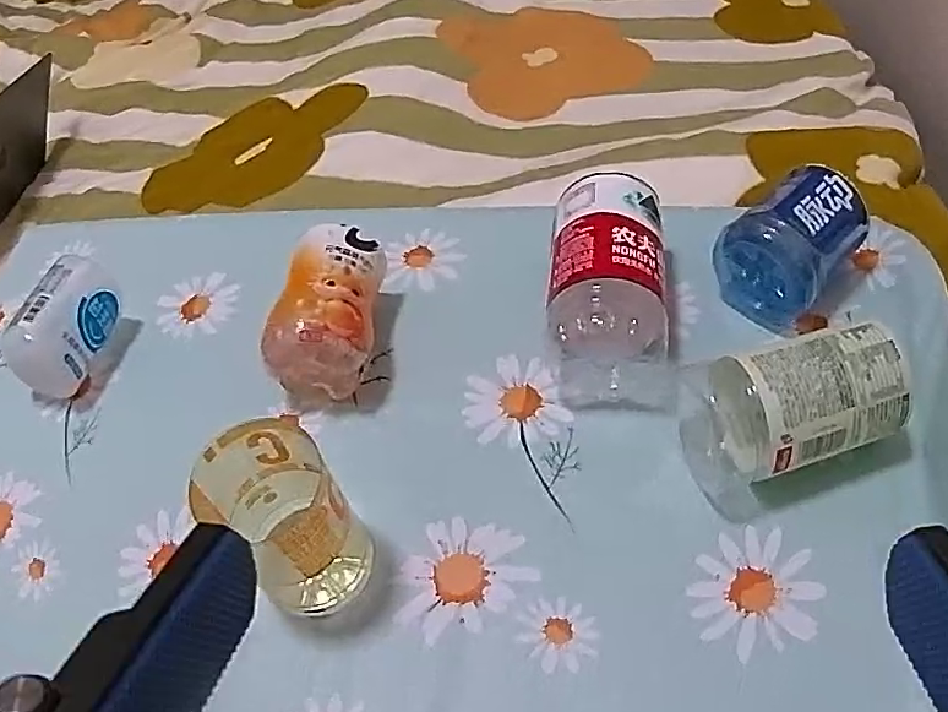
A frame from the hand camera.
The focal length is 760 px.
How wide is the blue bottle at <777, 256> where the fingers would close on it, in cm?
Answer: I'd say 6.0 cm.
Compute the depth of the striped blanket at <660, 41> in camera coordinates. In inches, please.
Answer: The camera is 39.7 in from the striped blanket at <660, 41>.
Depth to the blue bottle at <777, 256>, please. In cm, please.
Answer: The blue bottle at <777, 256> sits about 40.0 cm away.
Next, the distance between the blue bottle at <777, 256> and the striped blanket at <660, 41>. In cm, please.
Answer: Looks like 70.6 cm.
